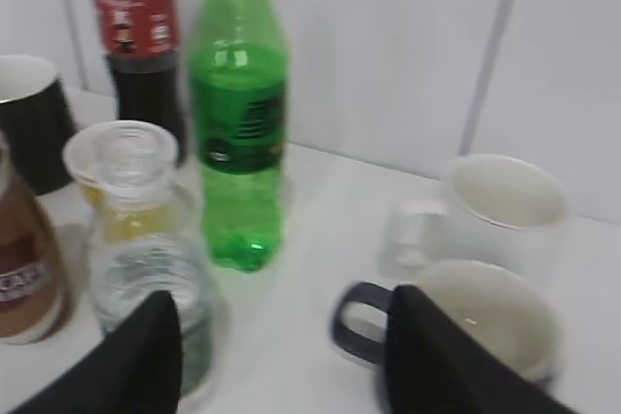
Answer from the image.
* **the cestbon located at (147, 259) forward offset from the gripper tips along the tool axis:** 112mm
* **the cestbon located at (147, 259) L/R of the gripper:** Left
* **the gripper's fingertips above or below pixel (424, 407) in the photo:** Above
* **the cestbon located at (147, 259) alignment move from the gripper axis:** 57mm left, 43mm down
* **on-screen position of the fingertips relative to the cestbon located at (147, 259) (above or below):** Below
